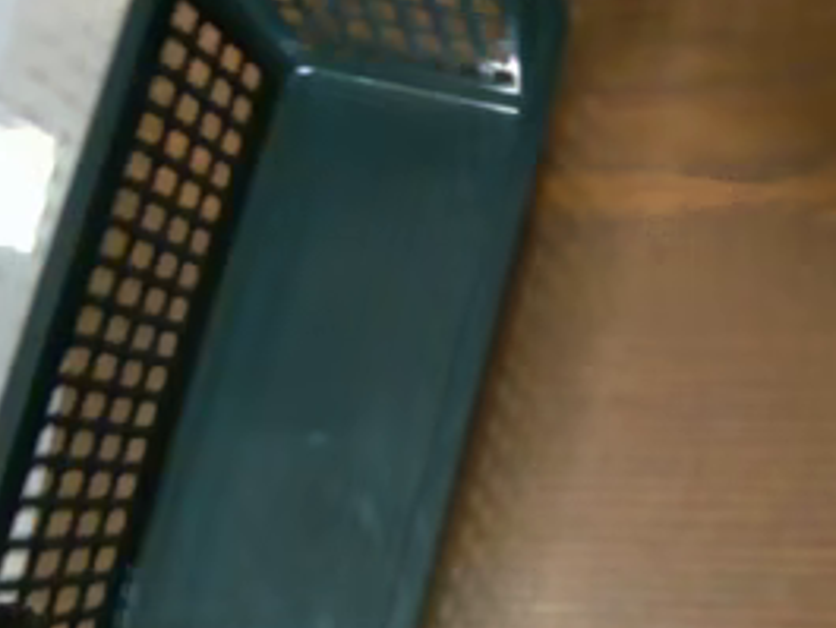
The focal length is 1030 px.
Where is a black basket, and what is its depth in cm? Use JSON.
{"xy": [285, 392], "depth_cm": 35.5}
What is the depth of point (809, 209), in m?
0.35
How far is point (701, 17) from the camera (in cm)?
36.2
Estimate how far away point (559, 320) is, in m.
0.35
